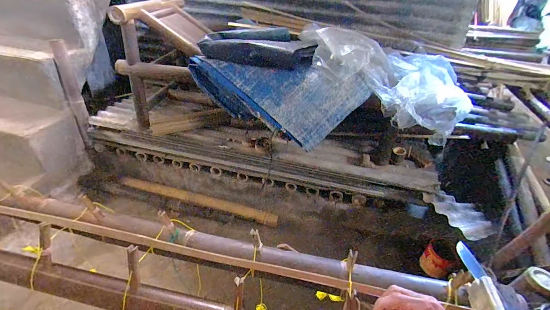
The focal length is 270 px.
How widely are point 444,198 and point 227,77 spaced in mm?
1266

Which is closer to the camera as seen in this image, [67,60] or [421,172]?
[421,172]

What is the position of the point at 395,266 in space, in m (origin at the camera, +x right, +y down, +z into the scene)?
(0.694, 0.642, 1.576)

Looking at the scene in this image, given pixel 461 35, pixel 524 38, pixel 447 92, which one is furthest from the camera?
pixel 461 35

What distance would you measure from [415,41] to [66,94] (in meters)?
1.959

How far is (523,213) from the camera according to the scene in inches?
53.59

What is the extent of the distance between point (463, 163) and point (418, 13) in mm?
901

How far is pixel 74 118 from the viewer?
1.641m

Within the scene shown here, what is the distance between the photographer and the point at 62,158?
163.4 centimetres

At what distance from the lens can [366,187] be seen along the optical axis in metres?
1.469

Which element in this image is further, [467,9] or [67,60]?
[67,60]

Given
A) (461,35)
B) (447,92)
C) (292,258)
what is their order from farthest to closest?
1. (461,35)
2. (447,92)
3. (292,258)

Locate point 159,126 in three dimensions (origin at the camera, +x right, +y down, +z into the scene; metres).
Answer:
(-0.667, -0.163, 1.578)

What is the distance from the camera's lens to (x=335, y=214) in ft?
5.179

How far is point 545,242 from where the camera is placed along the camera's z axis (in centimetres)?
111.5

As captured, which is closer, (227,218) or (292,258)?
(292,258)

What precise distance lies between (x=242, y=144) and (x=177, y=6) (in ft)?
2.883

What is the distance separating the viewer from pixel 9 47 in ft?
5.251

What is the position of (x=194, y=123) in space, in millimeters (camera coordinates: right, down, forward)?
(-468, -184, 1576)

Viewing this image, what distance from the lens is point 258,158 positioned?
1.495 m

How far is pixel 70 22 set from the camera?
1568 mm

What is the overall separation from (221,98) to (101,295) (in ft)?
3.351

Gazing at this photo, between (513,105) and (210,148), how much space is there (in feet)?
6.014
